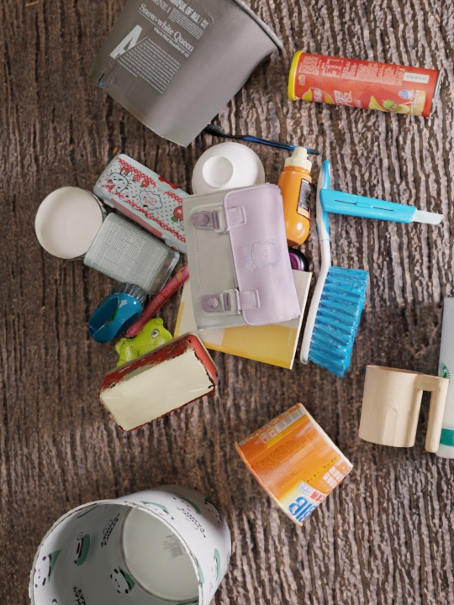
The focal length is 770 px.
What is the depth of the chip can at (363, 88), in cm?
113.3
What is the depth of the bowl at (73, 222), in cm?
122.7
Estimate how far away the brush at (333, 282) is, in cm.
114.2
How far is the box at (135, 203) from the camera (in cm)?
120.1
